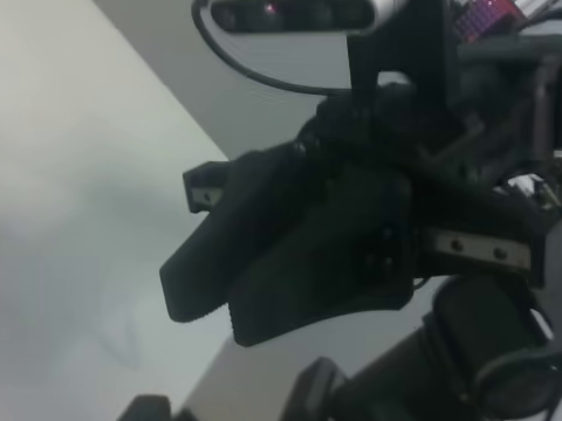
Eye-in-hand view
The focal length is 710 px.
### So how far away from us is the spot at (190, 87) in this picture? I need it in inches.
Around 33.8 inches

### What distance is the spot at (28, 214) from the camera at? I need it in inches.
Around 18.0 inches

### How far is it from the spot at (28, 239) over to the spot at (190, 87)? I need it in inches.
Around 17.8 inches

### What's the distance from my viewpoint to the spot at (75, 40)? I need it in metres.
Around 0.681 metres

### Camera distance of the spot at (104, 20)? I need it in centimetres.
Around 75.5 centimetres

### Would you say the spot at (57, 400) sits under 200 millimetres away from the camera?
No

